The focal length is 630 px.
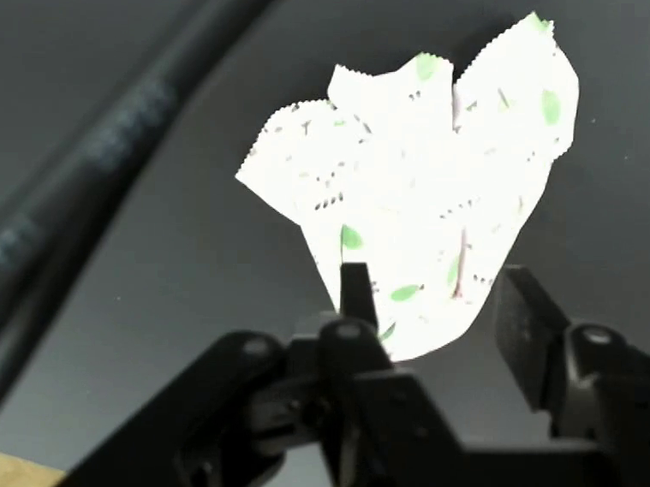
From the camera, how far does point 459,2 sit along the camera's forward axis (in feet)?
1.008

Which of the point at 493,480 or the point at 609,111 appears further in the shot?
the point at 609,111

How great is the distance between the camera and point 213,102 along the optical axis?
346mm

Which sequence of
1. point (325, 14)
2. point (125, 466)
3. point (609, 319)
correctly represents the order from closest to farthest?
1. point (125, 466)
2. point (325, 14)
3. point (609, 319)

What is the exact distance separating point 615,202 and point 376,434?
314 mm

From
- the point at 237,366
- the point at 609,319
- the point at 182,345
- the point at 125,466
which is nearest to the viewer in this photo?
the point at 125,466

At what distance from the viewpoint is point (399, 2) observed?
0.310m

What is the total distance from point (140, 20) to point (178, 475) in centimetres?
29.1

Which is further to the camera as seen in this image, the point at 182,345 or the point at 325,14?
the point at 182,345

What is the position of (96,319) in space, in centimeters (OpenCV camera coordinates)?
(-15.9, 5.3, 43.8)

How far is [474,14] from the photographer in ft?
1.014

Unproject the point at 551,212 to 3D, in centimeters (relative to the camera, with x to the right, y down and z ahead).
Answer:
(13.1, -1.8, 36.4)

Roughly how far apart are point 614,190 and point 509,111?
9.1 centimetres

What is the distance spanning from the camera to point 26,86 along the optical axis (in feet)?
1.149

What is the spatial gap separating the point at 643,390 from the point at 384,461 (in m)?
0.046

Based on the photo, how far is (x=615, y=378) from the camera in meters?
0.105

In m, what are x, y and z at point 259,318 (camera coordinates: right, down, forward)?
(-0.044, 0.051, 0.426)

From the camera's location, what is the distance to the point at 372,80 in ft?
1.051

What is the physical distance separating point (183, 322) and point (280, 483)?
0.172 metres

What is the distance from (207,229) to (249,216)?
0.029 m

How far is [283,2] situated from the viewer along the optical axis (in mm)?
315

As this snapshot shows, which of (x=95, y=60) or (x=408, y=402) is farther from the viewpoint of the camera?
(x=95, y=60)

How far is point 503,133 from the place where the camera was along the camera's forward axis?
30.9cm
